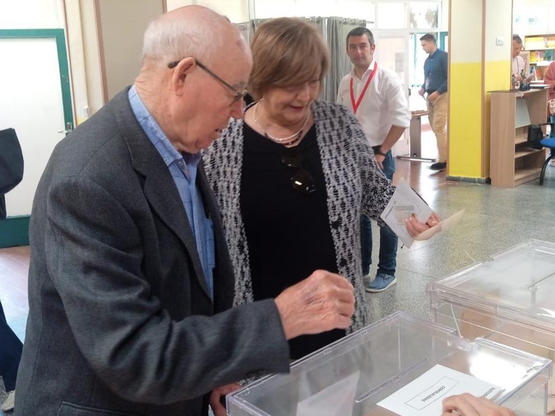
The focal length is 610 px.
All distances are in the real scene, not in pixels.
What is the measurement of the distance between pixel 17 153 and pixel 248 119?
66.5 inches

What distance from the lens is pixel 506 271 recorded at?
1549 mm

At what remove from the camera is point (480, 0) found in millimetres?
7276

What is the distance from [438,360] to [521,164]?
7577mm

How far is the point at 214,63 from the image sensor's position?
3.42 ft

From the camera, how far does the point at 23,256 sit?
5528 millimetres

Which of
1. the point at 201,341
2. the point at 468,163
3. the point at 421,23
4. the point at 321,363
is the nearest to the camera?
the point at 201,341

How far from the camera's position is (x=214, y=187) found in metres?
1.77

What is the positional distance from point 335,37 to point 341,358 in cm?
669

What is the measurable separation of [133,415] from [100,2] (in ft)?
12.2

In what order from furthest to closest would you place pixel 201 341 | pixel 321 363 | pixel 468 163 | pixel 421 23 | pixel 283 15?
pixel 421 23, pixel 283 15, pixel 468 163, pixel 321 363, pixel 201 341

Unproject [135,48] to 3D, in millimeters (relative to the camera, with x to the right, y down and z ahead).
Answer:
(-1013, -1139, 4399)

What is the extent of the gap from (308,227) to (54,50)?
472 centimetres

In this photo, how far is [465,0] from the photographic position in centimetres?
731

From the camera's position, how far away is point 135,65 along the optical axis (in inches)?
178

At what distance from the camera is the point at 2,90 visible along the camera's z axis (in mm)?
5597

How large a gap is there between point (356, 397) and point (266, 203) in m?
0.78

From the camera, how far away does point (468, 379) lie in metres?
1.10

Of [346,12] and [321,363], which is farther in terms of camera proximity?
[346,12]

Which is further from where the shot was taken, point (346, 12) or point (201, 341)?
point (346, 12)

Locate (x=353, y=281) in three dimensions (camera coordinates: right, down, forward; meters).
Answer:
(0.23, 0.22, 1.82)

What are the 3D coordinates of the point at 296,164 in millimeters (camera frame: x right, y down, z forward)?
(55, -126, 1791)

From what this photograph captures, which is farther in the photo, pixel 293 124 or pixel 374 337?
pixel 293 124
